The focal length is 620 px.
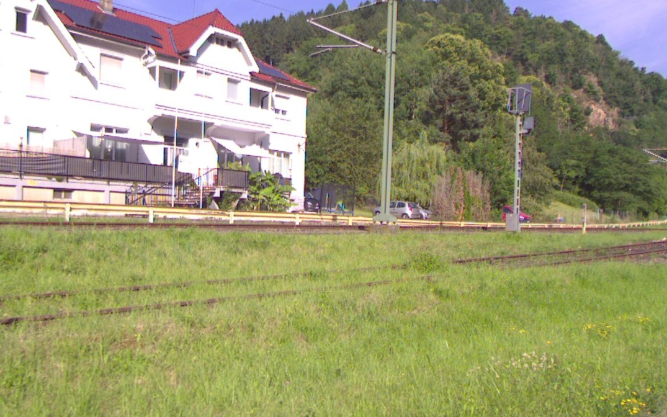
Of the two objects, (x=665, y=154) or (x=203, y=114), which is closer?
(x=203, y=114)

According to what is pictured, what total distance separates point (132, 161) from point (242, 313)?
27.2 metres

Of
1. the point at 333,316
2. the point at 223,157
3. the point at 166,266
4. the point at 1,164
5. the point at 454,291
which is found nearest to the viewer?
the point at 333,316

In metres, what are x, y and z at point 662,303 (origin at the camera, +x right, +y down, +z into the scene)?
(5.36, 1.52, 11.07)

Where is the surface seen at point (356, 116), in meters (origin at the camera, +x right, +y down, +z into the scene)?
(2.22, -9.11, 65.27)

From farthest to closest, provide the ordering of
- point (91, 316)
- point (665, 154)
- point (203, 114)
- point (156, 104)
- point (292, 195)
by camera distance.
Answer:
point (665, 154)
point (292, 195)
point (203, 114)
point (156, 104)
point (91, 316)

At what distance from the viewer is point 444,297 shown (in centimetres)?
910

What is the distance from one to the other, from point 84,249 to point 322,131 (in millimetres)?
52593

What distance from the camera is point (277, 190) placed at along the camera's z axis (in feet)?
114

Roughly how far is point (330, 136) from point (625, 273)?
156 feet

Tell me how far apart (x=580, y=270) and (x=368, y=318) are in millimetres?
7531

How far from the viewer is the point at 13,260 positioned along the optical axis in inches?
373

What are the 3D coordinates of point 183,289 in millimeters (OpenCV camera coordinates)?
(-2054, 1068, 8245)

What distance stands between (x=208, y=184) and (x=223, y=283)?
27.1 meters

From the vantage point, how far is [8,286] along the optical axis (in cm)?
816

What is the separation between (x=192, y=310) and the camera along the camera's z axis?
6069mm

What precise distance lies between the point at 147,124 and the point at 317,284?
25624 millimetres

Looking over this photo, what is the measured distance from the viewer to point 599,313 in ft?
31.4

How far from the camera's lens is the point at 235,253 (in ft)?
42.1

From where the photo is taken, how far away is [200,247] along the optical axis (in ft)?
41.4

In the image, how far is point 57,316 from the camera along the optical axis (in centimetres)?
570

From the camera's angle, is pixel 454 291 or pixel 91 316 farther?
pixel 454 291

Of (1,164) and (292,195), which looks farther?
(292,195)
